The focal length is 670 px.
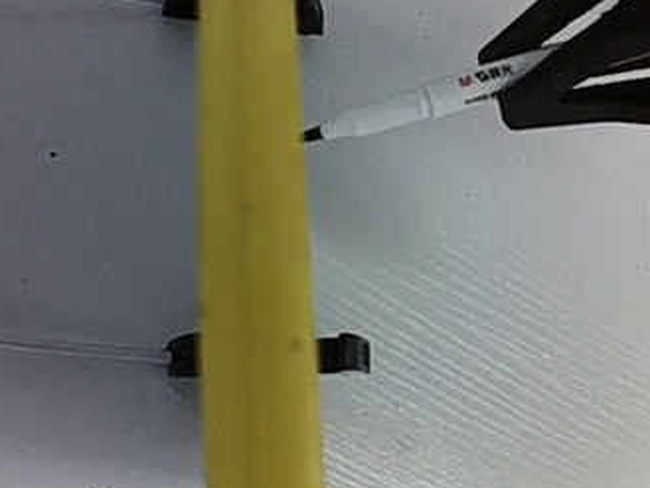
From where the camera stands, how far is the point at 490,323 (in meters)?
0.29

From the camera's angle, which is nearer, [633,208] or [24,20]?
[24,20]

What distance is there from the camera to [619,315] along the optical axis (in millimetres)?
326

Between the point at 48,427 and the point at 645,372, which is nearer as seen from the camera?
the point at 48,427

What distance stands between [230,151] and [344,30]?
10.74 inches

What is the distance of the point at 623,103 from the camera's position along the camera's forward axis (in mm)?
172

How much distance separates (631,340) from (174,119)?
25.0cm

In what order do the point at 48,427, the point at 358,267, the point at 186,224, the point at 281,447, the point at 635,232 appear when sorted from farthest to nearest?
the point at 635,232
the point at 358,267
the point at 186,224
the point at 48,427
the point at 281,447

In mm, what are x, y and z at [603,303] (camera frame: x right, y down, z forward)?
(142, 32, 324)

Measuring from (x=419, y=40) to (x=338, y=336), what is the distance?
17.2 cm

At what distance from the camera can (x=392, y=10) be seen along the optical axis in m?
0.33

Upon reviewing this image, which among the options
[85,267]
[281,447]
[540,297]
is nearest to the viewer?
[281,447]

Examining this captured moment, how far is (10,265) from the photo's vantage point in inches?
8.78

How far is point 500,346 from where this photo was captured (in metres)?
0.29

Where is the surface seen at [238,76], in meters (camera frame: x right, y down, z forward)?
(-0.008, -0.016, 0.062)

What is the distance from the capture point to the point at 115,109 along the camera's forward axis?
0.26 meters

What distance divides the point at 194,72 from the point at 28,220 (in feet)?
0.31

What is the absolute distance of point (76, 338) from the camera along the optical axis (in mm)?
225

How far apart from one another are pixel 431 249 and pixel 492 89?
132 mm

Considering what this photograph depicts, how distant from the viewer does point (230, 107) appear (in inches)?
2.41

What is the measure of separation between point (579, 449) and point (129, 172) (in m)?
0.23

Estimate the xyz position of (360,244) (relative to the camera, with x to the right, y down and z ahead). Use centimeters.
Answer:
(1.5, 0.0, 28.1)

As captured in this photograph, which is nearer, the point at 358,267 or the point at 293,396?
the point at 293,396
